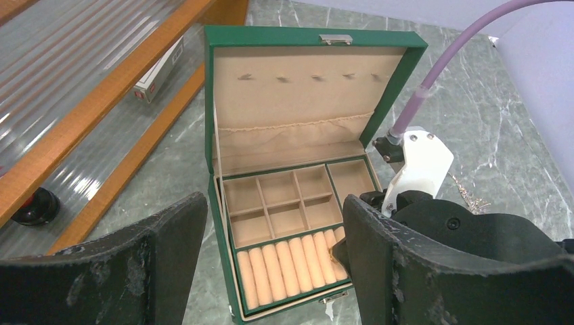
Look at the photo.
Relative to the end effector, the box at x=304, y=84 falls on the right.
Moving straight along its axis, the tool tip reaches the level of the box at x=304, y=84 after 7 inches.
